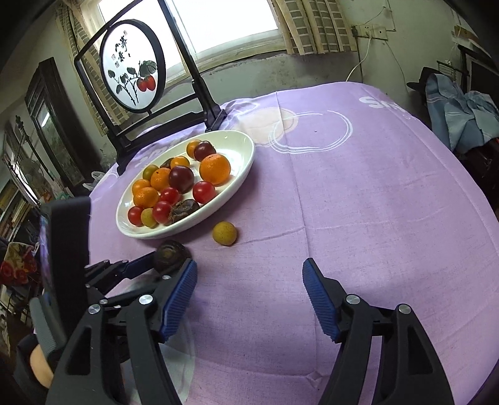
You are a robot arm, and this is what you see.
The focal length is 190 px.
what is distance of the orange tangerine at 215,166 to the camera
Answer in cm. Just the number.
25.0
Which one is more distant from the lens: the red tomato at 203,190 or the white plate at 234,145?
white plate
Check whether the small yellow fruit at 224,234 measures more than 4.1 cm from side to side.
no
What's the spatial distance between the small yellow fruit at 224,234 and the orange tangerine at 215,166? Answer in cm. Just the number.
10.3
